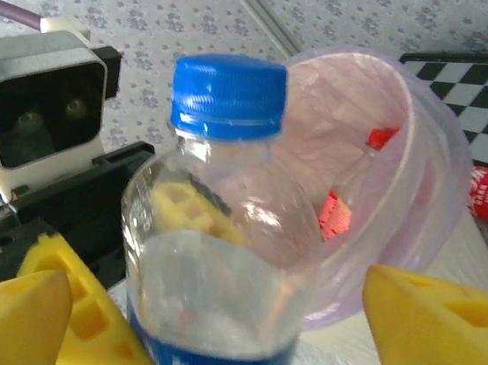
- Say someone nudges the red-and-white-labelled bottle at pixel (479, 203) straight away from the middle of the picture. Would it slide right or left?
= right
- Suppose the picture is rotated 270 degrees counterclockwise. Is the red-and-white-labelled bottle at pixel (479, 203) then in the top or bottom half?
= bottom
